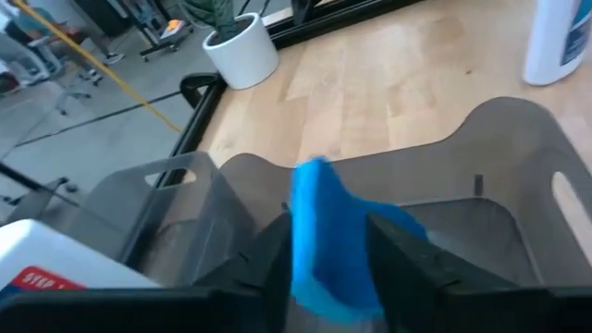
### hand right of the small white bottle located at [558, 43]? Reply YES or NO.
NO

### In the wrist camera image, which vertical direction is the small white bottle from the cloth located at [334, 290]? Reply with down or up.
Up

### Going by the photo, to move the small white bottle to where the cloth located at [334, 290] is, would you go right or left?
Left

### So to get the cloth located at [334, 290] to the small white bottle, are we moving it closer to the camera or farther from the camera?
Farther

